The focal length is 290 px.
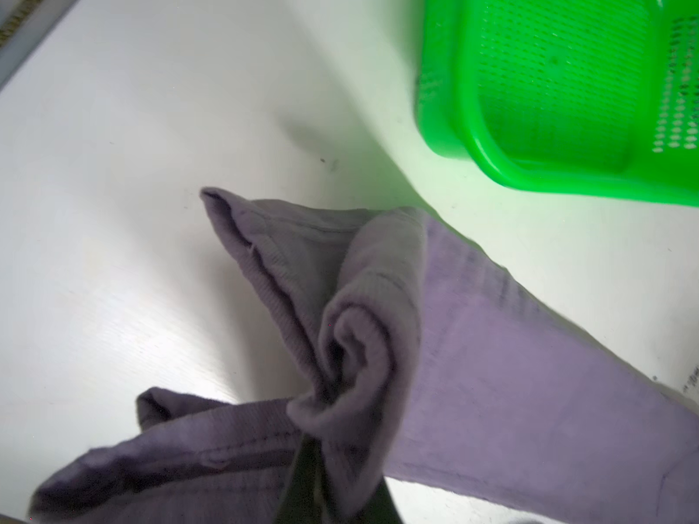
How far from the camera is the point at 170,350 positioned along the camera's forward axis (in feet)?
0.711

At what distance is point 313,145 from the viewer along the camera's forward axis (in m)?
0.235

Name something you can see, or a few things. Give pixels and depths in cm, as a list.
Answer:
- green plastic basket (572, 91): 32.2 cm
- trousers (505, 363): 31.7 cm

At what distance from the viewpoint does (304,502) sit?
6.1 cm

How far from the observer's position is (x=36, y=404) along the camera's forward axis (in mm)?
191

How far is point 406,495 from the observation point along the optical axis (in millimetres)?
314

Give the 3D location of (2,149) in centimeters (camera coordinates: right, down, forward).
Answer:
(-21.4, -6.5, 16.8)

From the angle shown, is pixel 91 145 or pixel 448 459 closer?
pixel 91 145

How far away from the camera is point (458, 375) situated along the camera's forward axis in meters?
0.297

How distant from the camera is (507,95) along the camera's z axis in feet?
0.958

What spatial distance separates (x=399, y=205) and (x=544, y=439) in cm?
31.5

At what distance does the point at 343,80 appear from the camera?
0.237 meters

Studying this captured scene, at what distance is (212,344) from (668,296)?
23.46 inches

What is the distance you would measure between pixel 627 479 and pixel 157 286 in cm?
62.6

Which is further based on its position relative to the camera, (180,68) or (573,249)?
(573,249)

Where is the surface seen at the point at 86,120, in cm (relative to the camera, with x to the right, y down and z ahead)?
(-17.2, -8.7, 18.0)

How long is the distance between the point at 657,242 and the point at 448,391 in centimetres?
36.7

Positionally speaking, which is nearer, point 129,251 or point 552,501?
point 129,251
